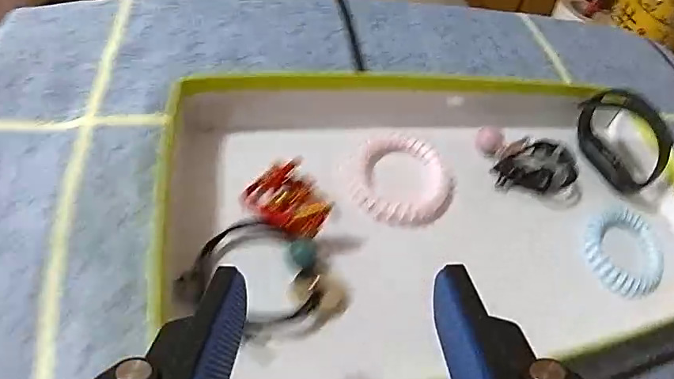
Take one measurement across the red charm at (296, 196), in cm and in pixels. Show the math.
Actual span: about 2.7 cm
Edge pixels: (268, 223), (312, 182)
Span in the image = sqrt((312 - 268)^2 + (223 - 182)^2) = 60 px
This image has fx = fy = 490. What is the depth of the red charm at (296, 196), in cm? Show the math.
Distance = focal length * actual span / span in the image = 490 * 2.7 / 60 = 22.1 cm
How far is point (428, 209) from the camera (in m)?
0.23
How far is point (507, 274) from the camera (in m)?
0.21
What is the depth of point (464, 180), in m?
0.25
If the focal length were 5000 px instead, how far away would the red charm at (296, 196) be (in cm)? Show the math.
Distance = focal length * actual span / span in the image = 5000 * 2.7 / 60 = 225.0 cm
